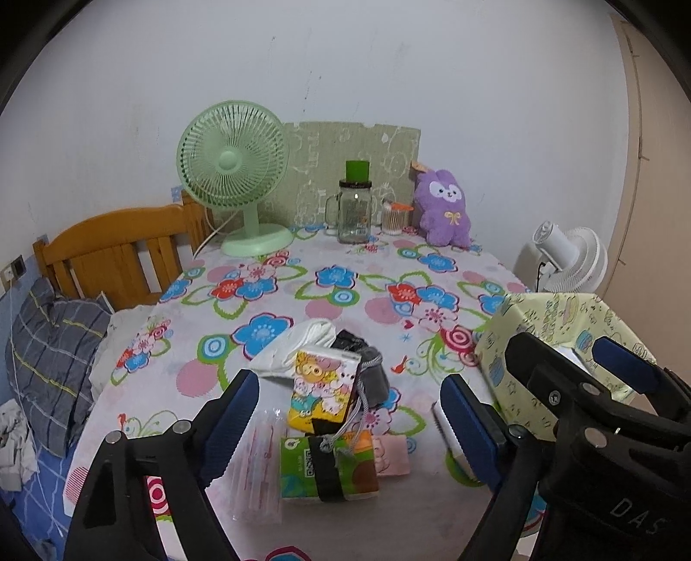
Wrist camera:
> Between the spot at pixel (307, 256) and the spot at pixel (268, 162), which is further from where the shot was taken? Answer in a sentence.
Looking at the spot at pixel (268, 162) and the spot at pixel (307, 256), the one further back is the spot at pixel (307, 256).
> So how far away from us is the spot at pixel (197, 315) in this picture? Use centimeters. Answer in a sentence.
In this image, the depth of the spot at pixel (197, 315) is roughly 36.2 cm.
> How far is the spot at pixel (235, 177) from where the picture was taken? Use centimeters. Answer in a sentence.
The spot at pixel (235, 177) sits 40.5 cm from the camera.
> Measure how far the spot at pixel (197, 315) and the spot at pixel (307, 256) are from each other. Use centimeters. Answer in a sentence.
The direct distance between the spot at pixel (197, 315) and the spot at pixel (307, 256) works out to 25.5 cm.
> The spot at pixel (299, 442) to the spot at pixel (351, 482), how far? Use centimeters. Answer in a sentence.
The spot at pixel (351, 482) lies at a distance from the spot at pixel (299, 442) of about 5.3 cm.
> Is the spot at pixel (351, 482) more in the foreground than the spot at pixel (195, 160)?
Yes
